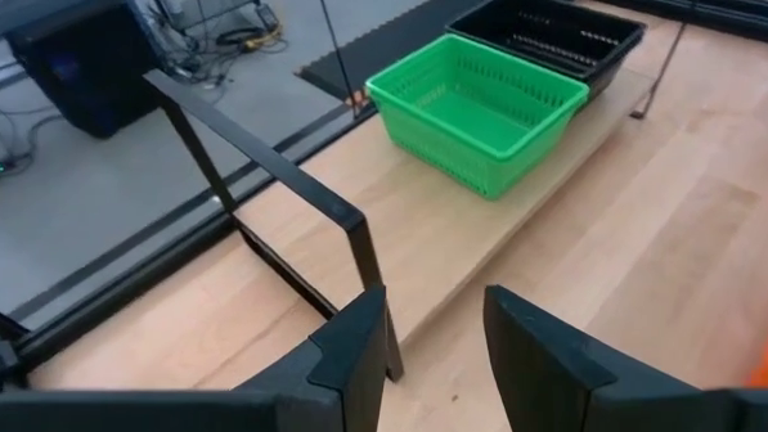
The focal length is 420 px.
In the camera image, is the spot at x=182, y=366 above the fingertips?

no

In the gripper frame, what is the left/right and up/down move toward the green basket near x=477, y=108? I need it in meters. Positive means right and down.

(0.070, -0.033)

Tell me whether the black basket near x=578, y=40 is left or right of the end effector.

right

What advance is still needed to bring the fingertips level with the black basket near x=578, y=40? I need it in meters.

0.378

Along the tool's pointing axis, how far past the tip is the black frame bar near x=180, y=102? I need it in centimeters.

15.8

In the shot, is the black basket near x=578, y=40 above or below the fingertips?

above

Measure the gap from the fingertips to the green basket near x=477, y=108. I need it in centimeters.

34.9

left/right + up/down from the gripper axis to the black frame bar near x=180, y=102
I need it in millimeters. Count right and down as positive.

(-138, -46)

